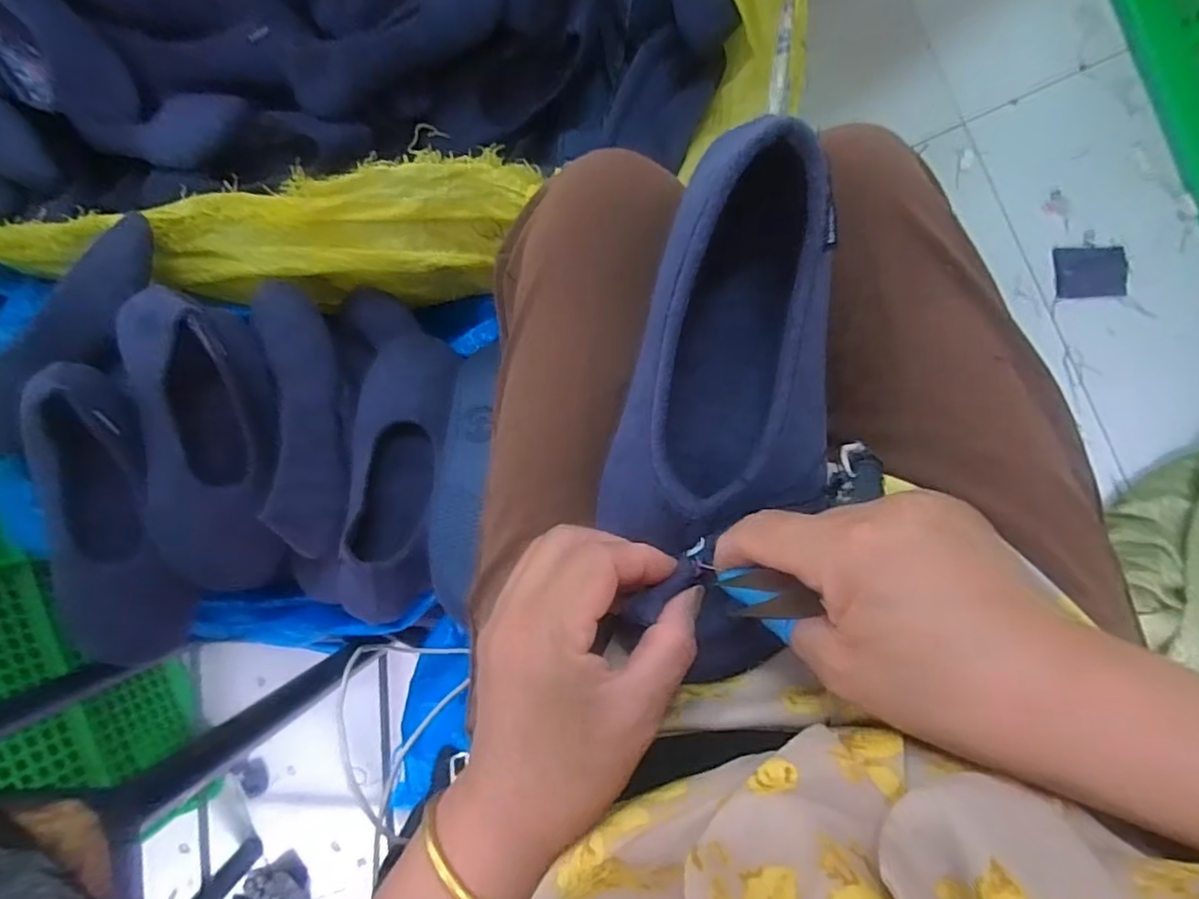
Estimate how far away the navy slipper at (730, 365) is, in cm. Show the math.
Edge pixels: (826, 176), (691, 679)
True size parallel to the image plane ≈ 23.2 cm
Apparent size = √((826 - 691)² + (679 - 176)²) = 521 px
Focal length ≈ 620 px
Distance = focal length · true size / apparent size = 620 · 23.2 / 521 = 27.6 cm
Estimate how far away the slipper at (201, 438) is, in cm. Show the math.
Edge pixels: (173, 290), (222, 592)
True size parallel to the image plane ≈ 26.9 cm
Apparent size = √((222 - 173)² + (592 - 290)²) = 306 px
Distance = focal length · true size / apparent size = 620 · 26.9 / 306 = 54.5 cm
